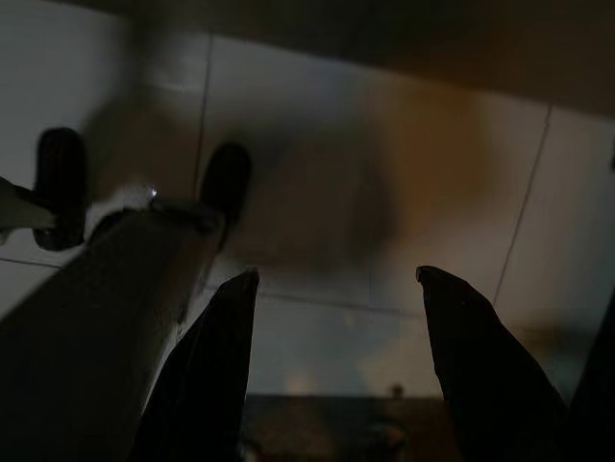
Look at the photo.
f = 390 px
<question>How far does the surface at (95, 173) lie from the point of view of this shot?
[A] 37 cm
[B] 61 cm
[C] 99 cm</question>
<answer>[B]</answer>
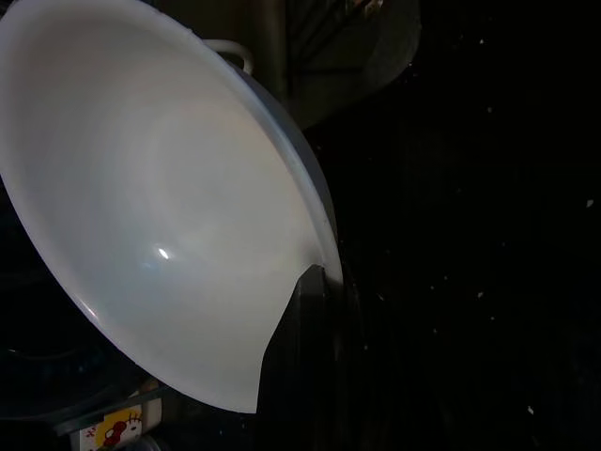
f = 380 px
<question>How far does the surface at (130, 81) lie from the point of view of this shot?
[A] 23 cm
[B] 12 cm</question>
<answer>[B]</answer>
